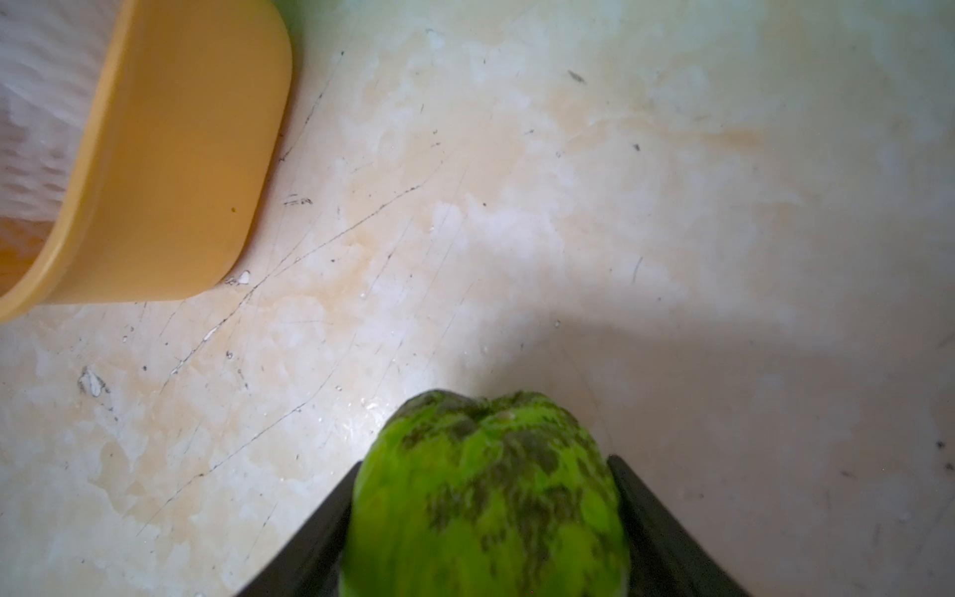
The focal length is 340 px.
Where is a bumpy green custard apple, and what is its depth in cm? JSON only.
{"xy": [485, 498], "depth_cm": 6.2}
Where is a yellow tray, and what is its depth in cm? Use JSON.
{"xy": [147, 233], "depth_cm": 11.5}
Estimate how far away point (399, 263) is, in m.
0.14
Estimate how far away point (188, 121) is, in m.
0.12
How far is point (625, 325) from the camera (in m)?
0.12
